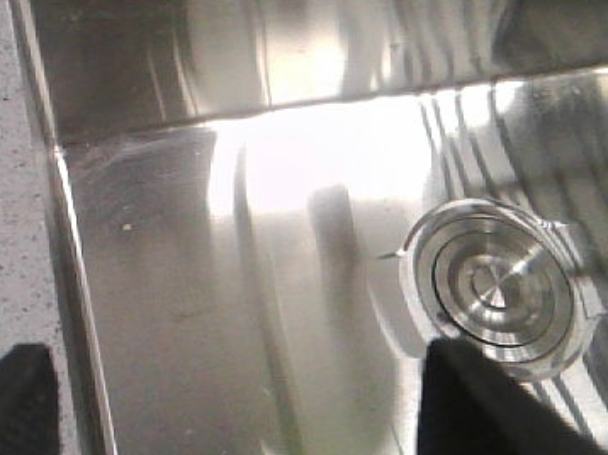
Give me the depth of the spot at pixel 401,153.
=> 63 centimeters.
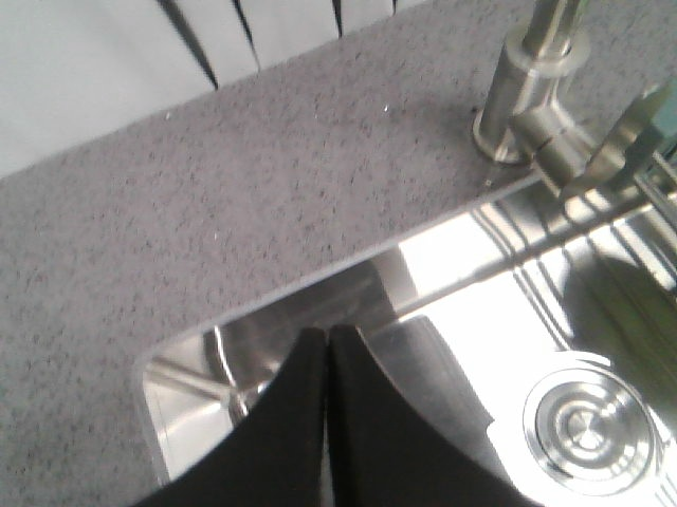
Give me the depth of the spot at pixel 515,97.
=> 30 centimeters.
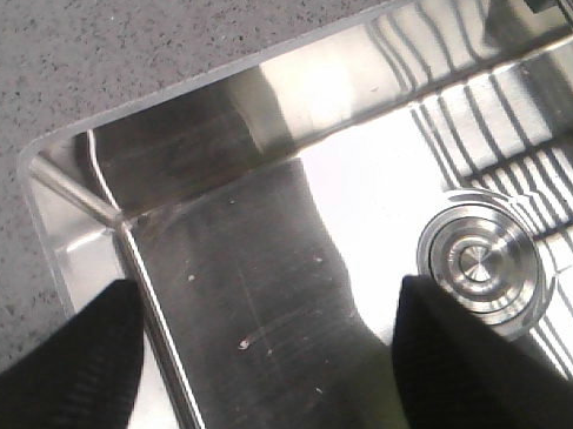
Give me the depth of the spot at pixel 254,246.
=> 52 centimeters.
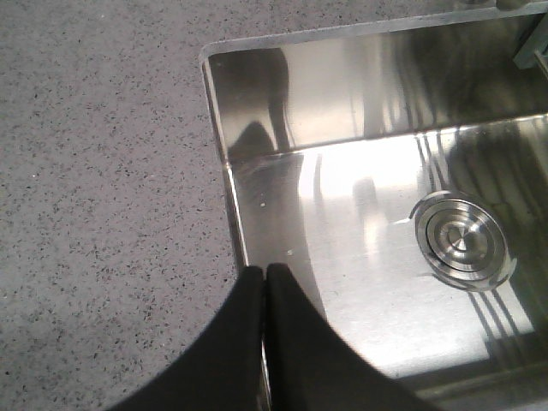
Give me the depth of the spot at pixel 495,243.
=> 55 centimeters.
